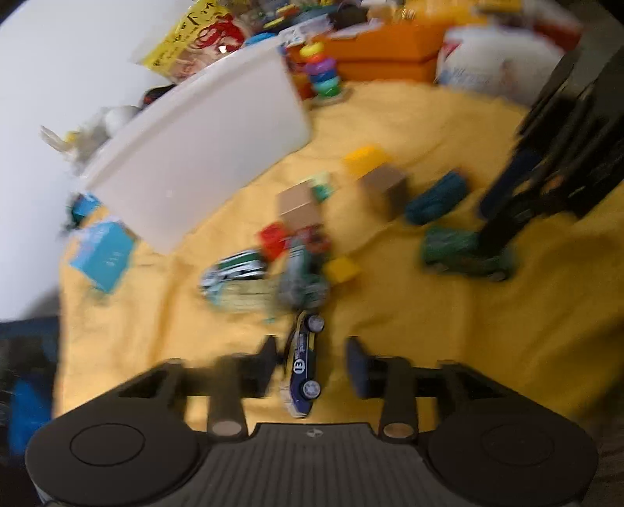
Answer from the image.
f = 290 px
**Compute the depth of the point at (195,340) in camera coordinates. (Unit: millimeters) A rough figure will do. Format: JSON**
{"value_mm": 212}

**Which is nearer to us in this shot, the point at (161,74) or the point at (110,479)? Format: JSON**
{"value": "point at (110,479)"}

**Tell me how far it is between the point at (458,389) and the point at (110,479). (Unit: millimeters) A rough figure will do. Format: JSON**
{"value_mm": 90}

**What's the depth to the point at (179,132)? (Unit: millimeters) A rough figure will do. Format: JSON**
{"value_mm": 232}

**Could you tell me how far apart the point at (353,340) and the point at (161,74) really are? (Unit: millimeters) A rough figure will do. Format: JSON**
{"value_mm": 753}

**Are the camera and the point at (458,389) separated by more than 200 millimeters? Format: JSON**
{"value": false}

